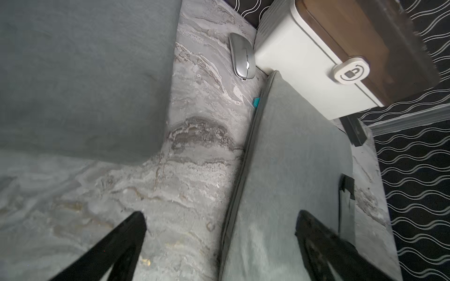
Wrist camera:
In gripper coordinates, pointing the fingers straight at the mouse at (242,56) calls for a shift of 4.5 centimeters right and 7.8 centimeters up.
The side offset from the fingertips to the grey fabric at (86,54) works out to 15.5 centimeters left.
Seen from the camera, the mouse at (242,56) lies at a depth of 34.9 centimeters.
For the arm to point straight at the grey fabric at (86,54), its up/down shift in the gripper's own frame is 8.5 centimeters up.
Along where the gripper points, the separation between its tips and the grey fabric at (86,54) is 13.7 centimeters.
